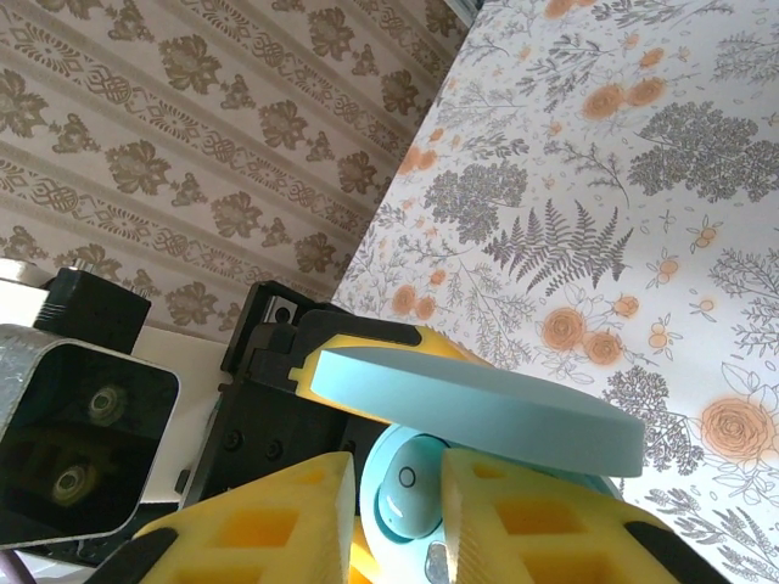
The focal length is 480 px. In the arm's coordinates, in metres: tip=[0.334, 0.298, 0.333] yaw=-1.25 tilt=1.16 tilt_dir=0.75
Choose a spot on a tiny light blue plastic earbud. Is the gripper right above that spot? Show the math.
Tiny light blue plastic earbud: at (409, 492)
Spot straight below the gripper: (413, 475)
Error right in the image ≈ -0.003 m
Error up in the image ≈ -0.002 m
Image right, in the arm's axes = (cos(yaw), sin(yaw)) = (cos(-1.25), sin(-1.25)) = (0.315, -0.949)
Image up, in the arm's axes = (-sin(yaw), cos(yaw)) = (0.949, 0.315)
Move = error right · image right + error up · image up = -0.003 · (0.315, -0.949) + (-0.002) · (0.949, 0.315) = (-0.003, 0.002) m
Goal = tip + move = (0.334, 0.298) + (-0.003, 0.002) = (0.331, 0.300) m
Length of the move = √((-0.003)² + 0.002²) = 0.004 m
Lined up (within 0.02 m)? 0.004 < 0.02, so yes
